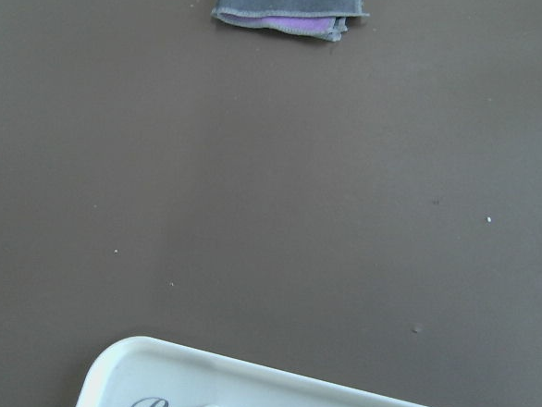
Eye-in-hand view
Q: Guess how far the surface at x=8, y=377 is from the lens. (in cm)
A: 31.4
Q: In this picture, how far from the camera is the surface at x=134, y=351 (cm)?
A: 30.8
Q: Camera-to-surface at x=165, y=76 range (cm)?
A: 40.1
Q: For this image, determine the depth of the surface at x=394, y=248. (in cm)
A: 32.6
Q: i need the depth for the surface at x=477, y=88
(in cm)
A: 37.3
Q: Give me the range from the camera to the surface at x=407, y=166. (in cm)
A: 35.0
